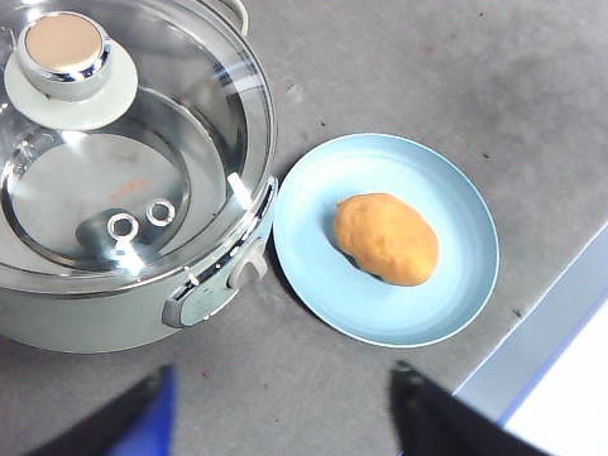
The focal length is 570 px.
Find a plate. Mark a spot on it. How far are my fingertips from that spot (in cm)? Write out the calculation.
Where the fingertips would meet: at (283, 381), depth ≈ 13.3 cm
Plate: at (464, 283), depth ≈ 49.5 cm
Ahead = object depth - fingertip depth = 49.5 - 13.3 = 36.2 cm
Right of the fingertips ≈ 15.6 cm
Down from the fingertips ≈ -1.2 cm
Total distance = √(ahead² + right² + down²) = √(36.2² + 15.6² + (-1.2)²) = 39.4 cm
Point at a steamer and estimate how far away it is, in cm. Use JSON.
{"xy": [60, 321], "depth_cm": 33.7}
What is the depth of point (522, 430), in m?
0.46
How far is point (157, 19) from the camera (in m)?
0.40
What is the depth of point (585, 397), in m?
0.48
